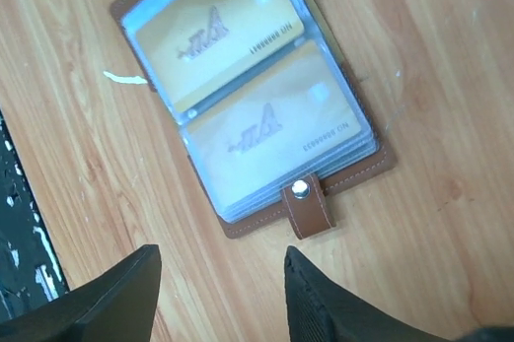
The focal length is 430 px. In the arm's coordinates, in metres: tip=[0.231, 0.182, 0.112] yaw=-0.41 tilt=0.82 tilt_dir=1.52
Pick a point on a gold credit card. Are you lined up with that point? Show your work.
Gold credit card: at (231, 20)
Going straight down, the gripper lands at: (284, 217)
Error right in the image ~ -0.027 m
Error up in the image ~ 0.105 m
Image right, in the arm's axes = (cos(yaw), sin(yaw)) = (cos(-0.41), sin(-0.41)) = (0.917, -0.399)
Image up, in the arm's axes = (-sin(yaw), cos(yaw)) = (0.399, 0.917)
Move = error right * image right + error up * image up = -0.027 * (0.917, -0.399) + 0.105 * (0.399, 0.917) = (0.017, 0.107) m
Target = tip + move = (0.231, 0.182) + (0.017, 0.107) = (0.248, 0.289) m
Length of the move = sqrt(0.017**2 + 0.107**2) = 0.108 m
Lined up (within 0.02 m)? 0.108 >= 0.02, so no
